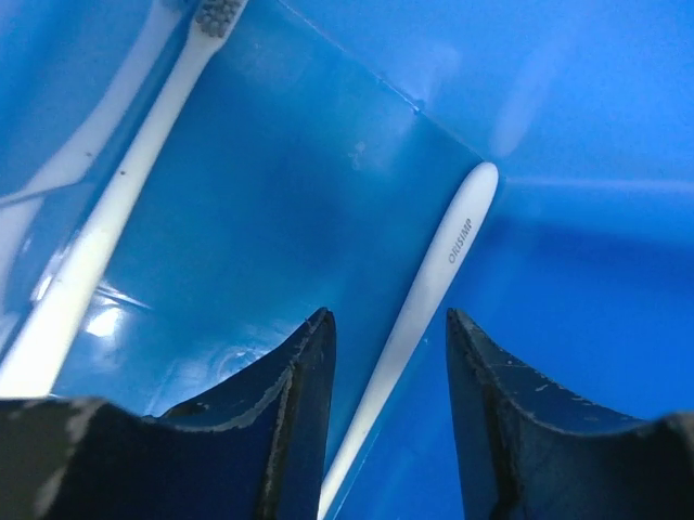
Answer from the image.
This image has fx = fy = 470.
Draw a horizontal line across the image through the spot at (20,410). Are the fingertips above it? yes
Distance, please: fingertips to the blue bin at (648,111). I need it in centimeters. 9.1 cm
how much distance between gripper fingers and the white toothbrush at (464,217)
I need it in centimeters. 5.5 cm
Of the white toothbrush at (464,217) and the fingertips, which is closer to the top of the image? the white toothbrush at (464,217)
